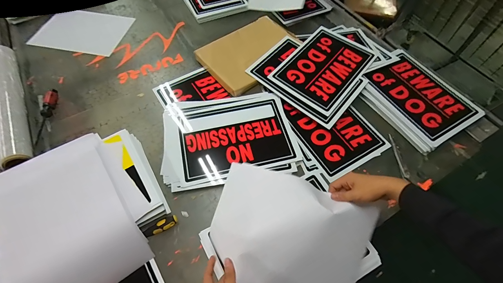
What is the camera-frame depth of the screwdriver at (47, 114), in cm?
77.0
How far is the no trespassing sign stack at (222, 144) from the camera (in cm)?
75.9
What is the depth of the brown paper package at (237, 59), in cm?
93.4
